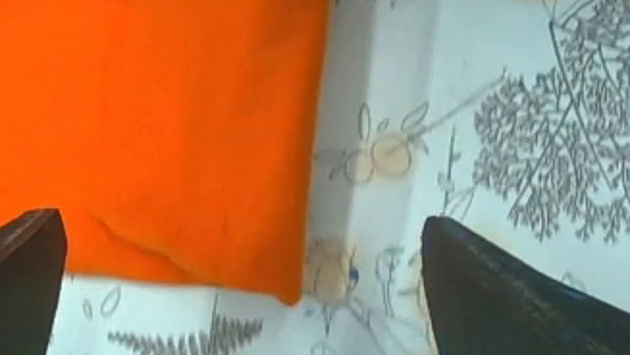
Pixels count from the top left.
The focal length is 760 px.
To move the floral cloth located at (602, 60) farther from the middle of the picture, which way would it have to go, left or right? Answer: right
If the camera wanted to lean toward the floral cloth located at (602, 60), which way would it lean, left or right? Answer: right
